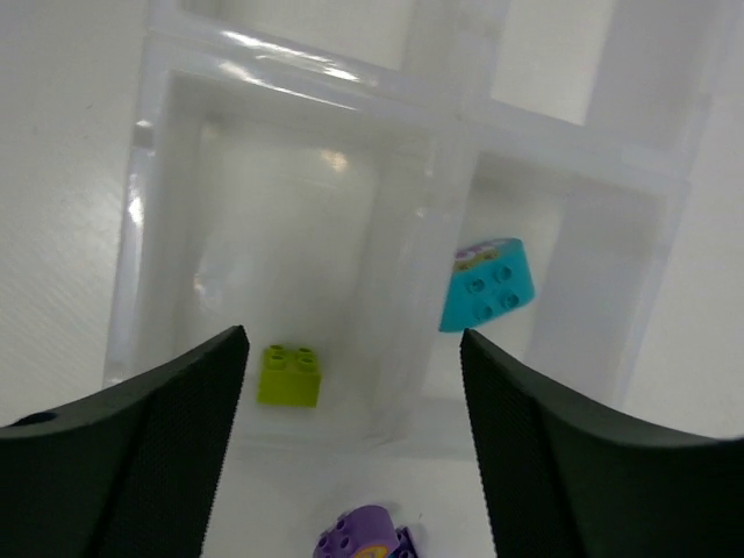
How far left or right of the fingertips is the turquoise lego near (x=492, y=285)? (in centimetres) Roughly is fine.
right by 7 centimetres
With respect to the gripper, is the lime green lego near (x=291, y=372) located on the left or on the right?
left
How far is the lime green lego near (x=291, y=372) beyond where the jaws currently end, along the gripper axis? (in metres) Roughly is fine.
0.03 metres
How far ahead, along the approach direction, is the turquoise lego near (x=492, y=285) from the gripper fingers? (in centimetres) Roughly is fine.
7 centimetres
